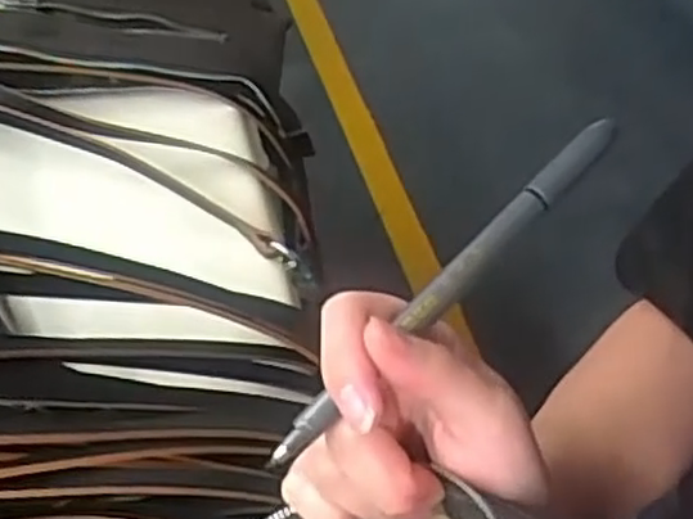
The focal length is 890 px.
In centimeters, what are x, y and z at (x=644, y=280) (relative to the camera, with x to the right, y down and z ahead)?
(14.0, 1.0, 42.0)

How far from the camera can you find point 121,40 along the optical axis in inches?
22.73

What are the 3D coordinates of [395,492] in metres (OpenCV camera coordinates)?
(0.015, 0.071, 0.271)

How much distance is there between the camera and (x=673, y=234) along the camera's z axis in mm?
411

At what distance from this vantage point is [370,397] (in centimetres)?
25.7

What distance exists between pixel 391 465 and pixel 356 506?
0.022m

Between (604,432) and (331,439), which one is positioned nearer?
(331,439)

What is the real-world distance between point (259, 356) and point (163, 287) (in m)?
0.059

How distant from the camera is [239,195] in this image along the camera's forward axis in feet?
1.826

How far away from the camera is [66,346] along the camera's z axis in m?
0.383

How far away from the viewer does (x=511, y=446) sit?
0.904ft

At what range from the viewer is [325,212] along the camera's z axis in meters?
1.944

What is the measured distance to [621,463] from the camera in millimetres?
366

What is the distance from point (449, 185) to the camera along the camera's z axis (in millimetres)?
2058

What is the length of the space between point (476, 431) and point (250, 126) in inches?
14.48

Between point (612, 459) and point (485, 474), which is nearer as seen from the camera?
point (485, 474)

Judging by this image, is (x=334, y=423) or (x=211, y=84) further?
(x=211, y=84)

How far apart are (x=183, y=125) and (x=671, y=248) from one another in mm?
329

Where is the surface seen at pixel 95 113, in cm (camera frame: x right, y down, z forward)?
(-16.7, -9.7, 58.8)

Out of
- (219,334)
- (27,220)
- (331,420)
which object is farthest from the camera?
(27,220)

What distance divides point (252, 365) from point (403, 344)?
7.33 inches

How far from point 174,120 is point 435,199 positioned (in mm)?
1479

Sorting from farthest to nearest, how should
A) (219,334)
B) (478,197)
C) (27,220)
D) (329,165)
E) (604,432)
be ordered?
1. (478,197)
2. (329,165)
3. (27,220)
4. (219,334)
5. (604,432)
